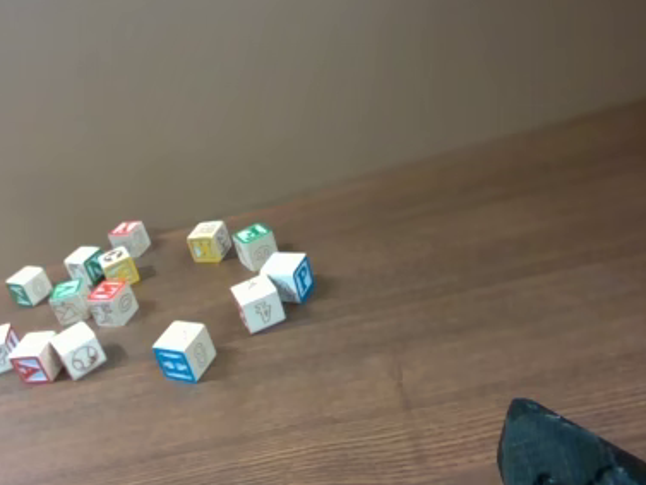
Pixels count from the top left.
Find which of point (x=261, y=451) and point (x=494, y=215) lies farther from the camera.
Point (x=494, y=215)

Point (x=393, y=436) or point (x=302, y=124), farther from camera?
Point (x=302, y=124)

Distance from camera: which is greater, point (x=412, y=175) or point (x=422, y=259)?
Point (x=412, y=175)

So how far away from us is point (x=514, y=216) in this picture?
49.5 centimetres

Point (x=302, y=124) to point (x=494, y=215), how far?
21.7 centimetres

